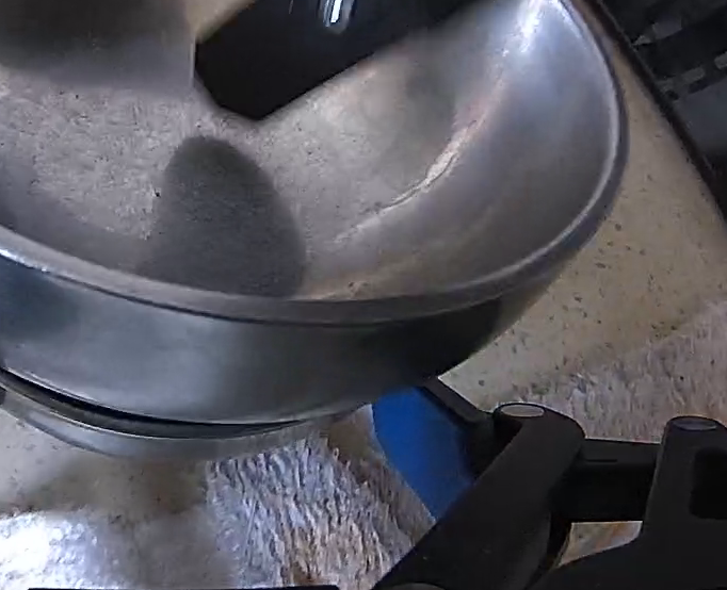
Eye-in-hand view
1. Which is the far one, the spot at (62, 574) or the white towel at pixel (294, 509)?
the white towel at pixel (294, 509)
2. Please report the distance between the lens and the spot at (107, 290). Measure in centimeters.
6.3 cm
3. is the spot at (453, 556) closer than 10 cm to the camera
yes
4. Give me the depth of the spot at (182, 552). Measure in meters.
0.148 m
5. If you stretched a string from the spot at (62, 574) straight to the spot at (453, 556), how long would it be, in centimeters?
9.0 cm
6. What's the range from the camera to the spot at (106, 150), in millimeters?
130 mm
